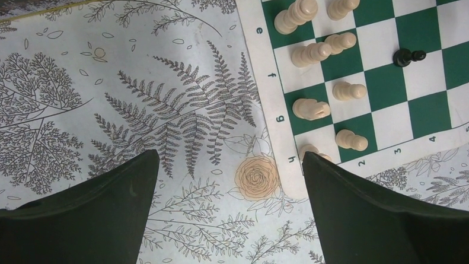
The sideways correction needed to align the end effector with the chessboard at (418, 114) is 6.7 in right.
For the fingertips to be even with the black chessman, the arm must advance 3.9 in.
Laterally, the black chessman lies away from the gripper tips by 5.7 in right.
The chessboard is at a depth of 9.1 in.
